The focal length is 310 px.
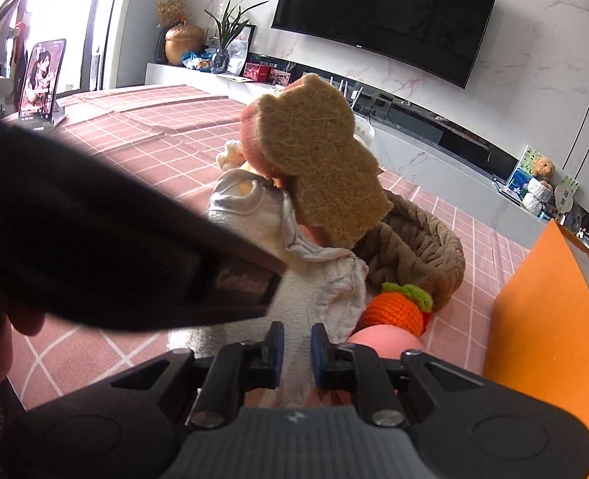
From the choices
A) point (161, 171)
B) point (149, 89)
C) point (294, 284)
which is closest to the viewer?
point (294, 284)

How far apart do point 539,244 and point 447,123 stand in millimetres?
1472

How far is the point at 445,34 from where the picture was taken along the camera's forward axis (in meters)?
1.130

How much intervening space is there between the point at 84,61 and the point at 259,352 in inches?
110.15

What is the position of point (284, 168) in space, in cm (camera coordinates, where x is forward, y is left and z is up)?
(16.6, 0.6, 3.9)

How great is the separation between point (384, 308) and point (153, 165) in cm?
30.1

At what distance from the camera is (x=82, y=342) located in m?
0.141

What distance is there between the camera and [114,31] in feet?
5.502

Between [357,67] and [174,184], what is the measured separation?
1614 mm

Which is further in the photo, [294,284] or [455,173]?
[455,173]

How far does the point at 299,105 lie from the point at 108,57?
264.5cm

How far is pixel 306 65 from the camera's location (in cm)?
167.8

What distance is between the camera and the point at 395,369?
0.087 metres

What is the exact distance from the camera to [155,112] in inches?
20.19

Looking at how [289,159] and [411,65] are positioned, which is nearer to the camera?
[289,159]

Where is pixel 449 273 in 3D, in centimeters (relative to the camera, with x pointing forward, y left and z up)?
(21.3, -11.9, -2.5)

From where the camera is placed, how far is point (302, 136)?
16.8 cm

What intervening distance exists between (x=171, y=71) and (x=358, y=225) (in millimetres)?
2283

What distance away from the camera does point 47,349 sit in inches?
5.01

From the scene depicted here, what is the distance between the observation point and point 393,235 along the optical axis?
0.758 feet

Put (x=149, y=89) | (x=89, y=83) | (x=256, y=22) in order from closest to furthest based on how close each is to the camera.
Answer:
(x=149, y=89) → (x=256, y=22) → (x=89, y=83)

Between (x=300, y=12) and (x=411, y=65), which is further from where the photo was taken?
(x=300, y=12)

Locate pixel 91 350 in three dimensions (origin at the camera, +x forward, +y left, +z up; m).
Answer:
(0.140, 0.118, -0.062)
